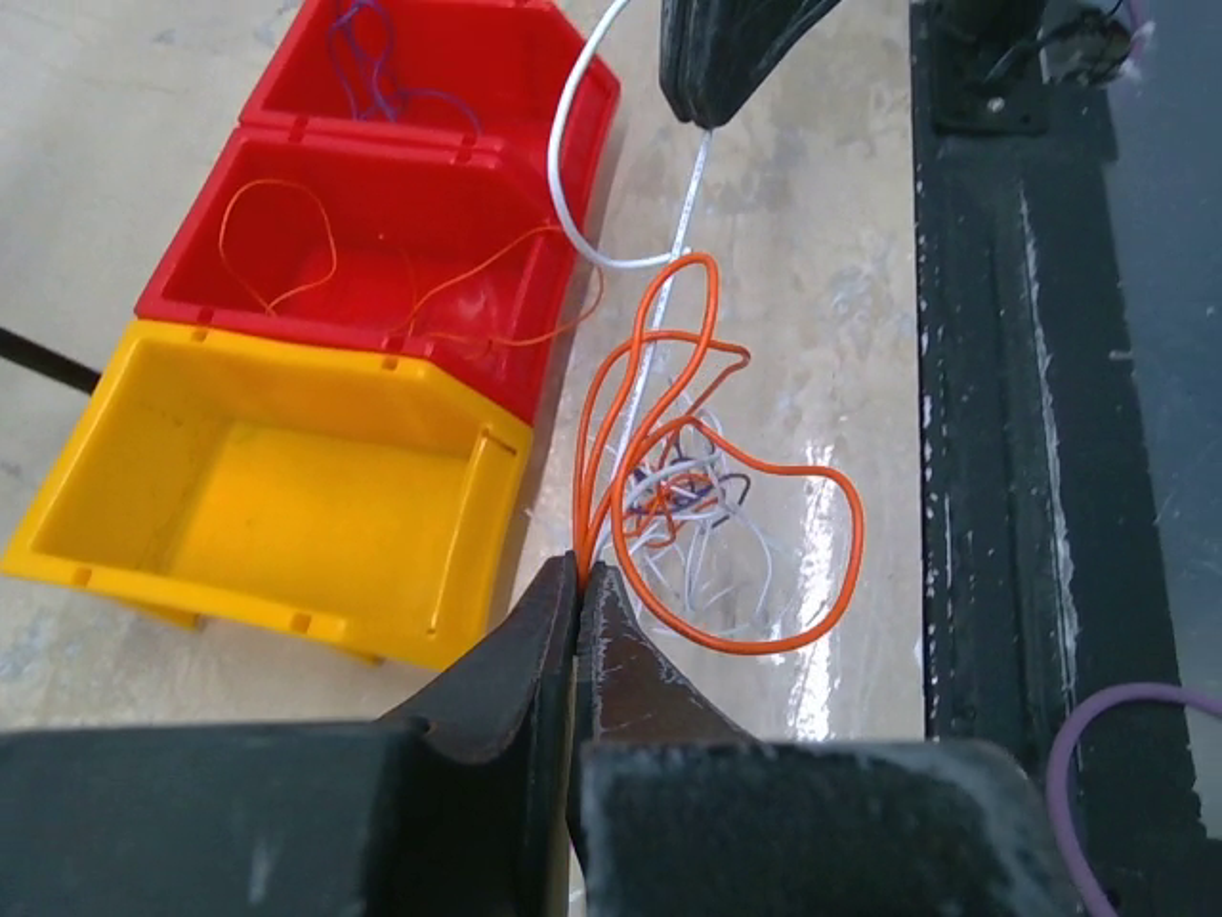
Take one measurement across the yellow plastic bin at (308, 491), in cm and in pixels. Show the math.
True span: about 18.3 cm
Opposite edges: (65, 451), (507, 528)
Apparent span = sqrt((507 - 65)^2 + (528 - 451)^2) = 449 px
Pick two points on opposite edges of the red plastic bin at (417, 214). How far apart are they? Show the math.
True span: about 18.3 cm
Opposite edges: (200, 198), (564, 297)
Apparent span = sqrt((564 - 200)^2 + (297 - 198)^2) = 377 px
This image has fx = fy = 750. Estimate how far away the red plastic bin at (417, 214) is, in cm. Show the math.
Distance from the camera = focal length * true span / apparent span = 750 * 18.3 / 377 = 36.4 cm
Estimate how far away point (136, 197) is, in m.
0.46
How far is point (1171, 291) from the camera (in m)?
0.42
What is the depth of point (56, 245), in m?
0.45
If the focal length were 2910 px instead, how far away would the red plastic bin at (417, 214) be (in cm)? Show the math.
Distance from the camera = focal length * true span / apparent span = 2910 * 18.3 / 377 = 141.3 cm
